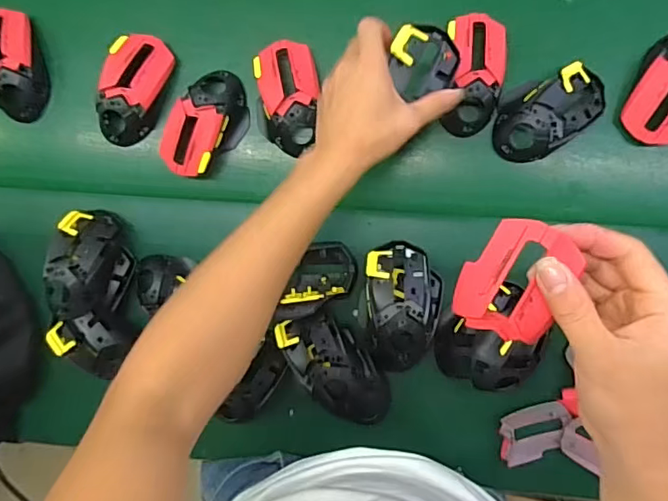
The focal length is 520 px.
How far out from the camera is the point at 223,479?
56.6 cm

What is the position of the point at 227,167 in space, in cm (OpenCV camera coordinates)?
(-11.8, -9.2, 57.4)

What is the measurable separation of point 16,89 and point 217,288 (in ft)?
1.268

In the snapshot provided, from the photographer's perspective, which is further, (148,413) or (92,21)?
(92,21)

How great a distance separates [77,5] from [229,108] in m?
0.203

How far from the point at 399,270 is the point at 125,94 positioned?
34.0cm

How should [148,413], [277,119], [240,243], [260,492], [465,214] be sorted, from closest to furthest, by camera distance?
[148,413] → [240,243] → [260,492] → [277,119] → [465,214]

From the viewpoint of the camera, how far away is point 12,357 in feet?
1.900

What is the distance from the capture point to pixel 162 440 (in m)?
0.316

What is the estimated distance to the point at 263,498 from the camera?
470 mm

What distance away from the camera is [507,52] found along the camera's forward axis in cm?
54.3

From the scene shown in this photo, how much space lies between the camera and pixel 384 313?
0.519m

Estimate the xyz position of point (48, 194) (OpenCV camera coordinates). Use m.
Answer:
(-0.323, -0.064, 0.589)

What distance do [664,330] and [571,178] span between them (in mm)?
304

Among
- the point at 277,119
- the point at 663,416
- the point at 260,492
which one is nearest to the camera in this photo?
the point at 663,416

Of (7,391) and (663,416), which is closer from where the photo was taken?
(663,416)

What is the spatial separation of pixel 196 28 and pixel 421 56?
268mm

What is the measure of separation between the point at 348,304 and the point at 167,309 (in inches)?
9.60

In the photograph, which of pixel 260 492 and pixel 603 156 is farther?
pixel 603 156

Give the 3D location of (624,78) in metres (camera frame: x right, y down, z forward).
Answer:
(0.294, -0.174, 0.527)

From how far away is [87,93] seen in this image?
0.564 m

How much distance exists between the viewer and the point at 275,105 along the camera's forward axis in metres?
0.531

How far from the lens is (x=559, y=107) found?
517 millimetres
